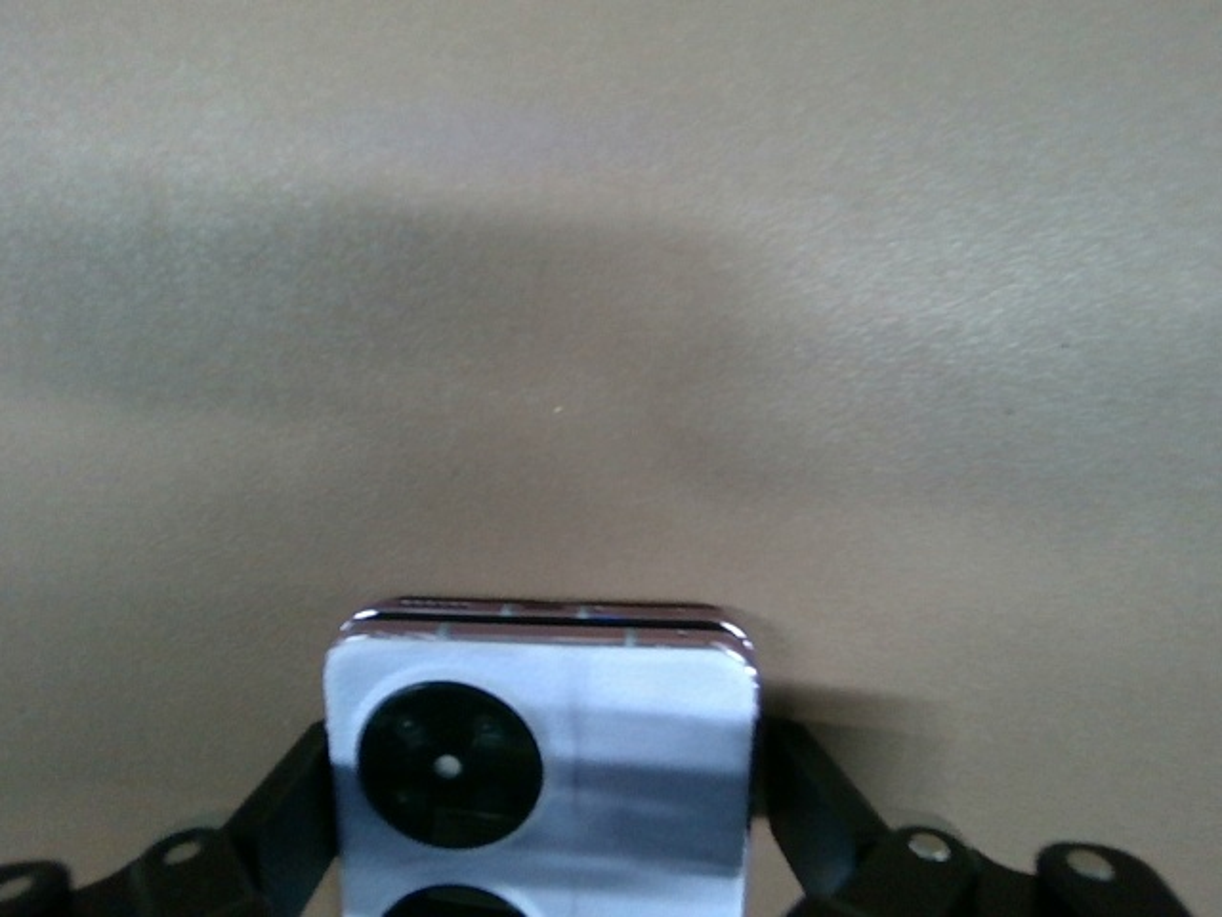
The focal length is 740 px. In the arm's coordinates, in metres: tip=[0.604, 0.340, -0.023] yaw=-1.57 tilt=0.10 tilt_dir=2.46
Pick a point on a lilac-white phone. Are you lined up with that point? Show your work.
Lilac-white phone: at (573, 765)
Spot straight below the gripper: (567, 730)
Offset right in the image ≈ 0.006 m
Offset up in the image ≈ 0.015 m (measured parallel to the ground, though from here the point appears below the landing spot)
Image right, in the arm's axes = (cos(yaw), sin(yaw)) = (cos(-1.57), sin(-1.57)) = (0.001, -1.000)
Image up, in the arm's axes = (-sin(yaw), cos(yaw)) = (1.000, 0.001)
Move = offset right * image right + offset up * image up = 0.006 * (0.001, -1.000) + 0.015 * (1.000, 0.001) = (0.015, -0.006) m
Goal = tip + move = (0.604, 0.340) + (0.015, -0.006) = (0.619, 0.334) m
Length of the move = sqrt(0.015^2 + (-0.006)^2) = 0.016 m
Lined up (within 0.02 m)? 0.016 < 0.02, so yes
